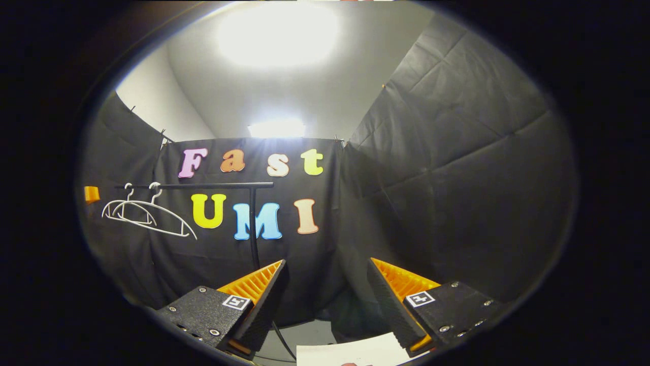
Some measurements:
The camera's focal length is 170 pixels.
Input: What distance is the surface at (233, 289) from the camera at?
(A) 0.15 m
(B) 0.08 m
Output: (B)
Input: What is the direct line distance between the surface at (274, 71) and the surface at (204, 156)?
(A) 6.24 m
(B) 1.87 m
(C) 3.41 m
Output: (B)
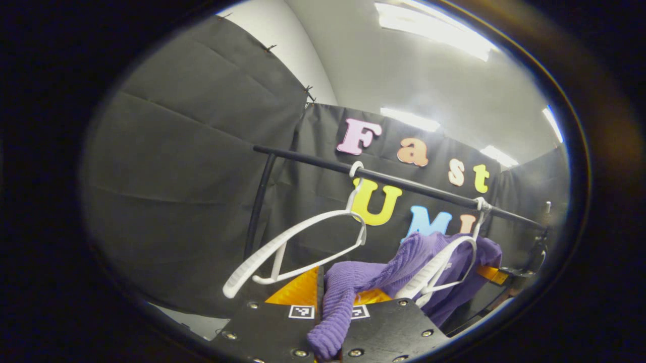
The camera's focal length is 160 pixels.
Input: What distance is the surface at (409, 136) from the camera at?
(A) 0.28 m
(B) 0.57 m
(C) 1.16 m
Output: (C)
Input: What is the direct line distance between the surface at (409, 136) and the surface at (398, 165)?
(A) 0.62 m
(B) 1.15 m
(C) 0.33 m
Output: (C)
